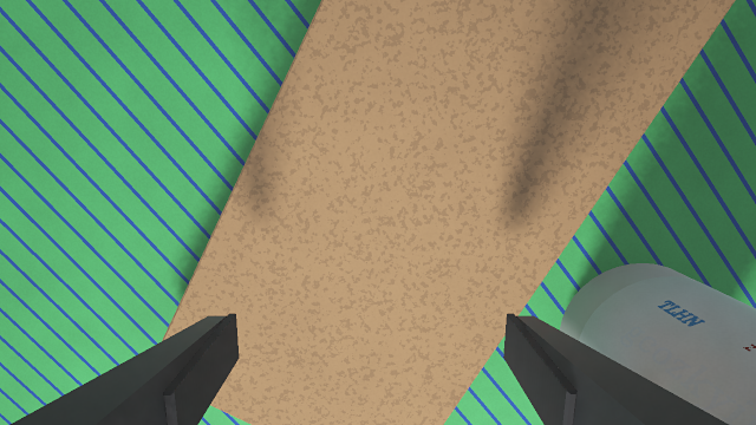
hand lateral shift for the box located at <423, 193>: 0.017m right
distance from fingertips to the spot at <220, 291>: 0.060m
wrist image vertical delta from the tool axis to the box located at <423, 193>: 0.035m up
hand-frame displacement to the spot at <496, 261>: 0.042m right, 0.012m up and 0.026m forward
